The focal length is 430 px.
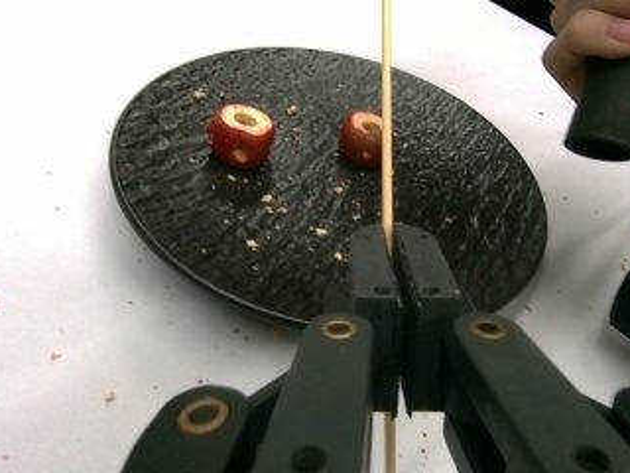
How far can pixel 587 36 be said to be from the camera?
0.134 m

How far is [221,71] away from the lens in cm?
24.7

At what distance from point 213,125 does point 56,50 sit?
0.146 m

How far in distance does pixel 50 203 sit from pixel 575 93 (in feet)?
0.717

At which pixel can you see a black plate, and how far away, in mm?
(479,198), 216 mm

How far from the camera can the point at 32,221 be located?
18.0 cm

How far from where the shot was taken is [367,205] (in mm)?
206

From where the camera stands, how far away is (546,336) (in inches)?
7.10

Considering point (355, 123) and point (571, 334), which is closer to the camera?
point (571, 334)

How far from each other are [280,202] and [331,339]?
0.133 metres

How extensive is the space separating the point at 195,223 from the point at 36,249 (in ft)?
0.202

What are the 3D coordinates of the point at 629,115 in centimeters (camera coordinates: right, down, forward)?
(10.1, -3.9, 12.9)

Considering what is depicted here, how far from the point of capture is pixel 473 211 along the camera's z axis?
0.687 feet

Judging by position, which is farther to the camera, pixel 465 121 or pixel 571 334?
pixel 465 121

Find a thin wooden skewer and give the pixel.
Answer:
(386,119)

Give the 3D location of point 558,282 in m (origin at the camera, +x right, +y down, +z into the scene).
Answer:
(0.121, 0.023, 0.204)

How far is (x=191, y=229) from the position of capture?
16.6cm

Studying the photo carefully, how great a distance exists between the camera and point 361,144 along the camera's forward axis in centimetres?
21.8

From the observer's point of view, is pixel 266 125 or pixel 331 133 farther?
pixel 331 133
